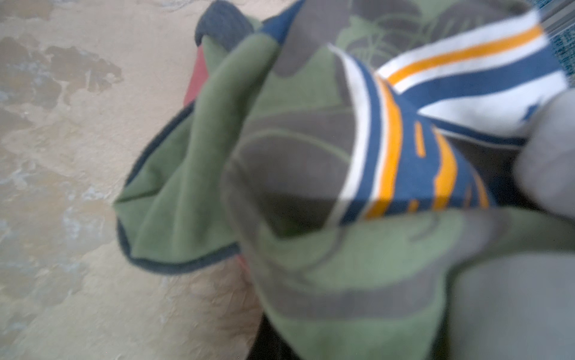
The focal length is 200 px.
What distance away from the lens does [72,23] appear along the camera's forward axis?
122 millimetres

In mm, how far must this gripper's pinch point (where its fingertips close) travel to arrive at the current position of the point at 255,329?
39

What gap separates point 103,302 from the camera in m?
0.097

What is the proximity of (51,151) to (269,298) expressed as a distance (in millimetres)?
136

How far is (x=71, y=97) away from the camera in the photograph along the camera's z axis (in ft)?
0.371

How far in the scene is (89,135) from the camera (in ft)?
0.365

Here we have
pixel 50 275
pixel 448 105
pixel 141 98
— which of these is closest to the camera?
pixel 448 105

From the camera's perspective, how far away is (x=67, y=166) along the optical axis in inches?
4.12

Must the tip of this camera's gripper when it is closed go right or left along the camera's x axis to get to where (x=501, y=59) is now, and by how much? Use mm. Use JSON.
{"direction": "right", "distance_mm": 64}

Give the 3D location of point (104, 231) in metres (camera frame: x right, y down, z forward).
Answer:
(-0.092, 0.026, 0.103)

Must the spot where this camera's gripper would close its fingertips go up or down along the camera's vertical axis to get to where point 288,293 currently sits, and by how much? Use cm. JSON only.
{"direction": "up", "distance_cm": 2.7}

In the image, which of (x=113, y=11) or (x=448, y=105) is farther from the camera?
(x=113, y=11)

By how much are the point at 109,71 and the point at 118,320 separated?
13.0 centimetres

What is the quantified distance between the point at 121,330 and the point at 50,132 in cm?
10.2

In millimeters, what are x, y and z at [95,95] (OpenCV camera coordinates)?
(-109, -44, 117)

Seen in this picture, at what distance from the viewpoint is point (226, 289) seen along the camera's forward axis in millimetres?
114

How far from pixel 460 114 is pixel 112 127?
0.165 metres

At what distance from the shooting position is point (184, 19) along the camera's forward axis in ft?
0.485

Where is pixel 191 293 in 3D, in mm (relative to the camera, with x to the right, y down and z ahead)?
(-50, 58, 109)

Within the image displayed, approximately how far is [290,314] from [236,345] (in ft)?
0.299

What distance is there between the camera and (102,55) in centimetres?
12.4

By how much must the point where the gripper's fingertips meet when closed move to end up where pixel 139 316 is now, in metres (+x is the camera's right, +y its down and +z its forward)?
(-0.071, 0.013, 0.005)

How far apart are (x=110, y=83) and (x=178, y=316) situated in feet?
0.429

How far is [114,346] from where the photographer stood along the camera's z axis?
0.094 m

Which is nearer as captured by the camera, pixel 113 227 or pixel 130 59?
pixel 113 227

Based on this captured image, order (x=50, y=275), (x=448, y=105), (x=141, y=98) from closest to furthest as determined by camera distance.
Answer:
(x=448, y=105)
(x=50, y=275)
(x=141, y=98)
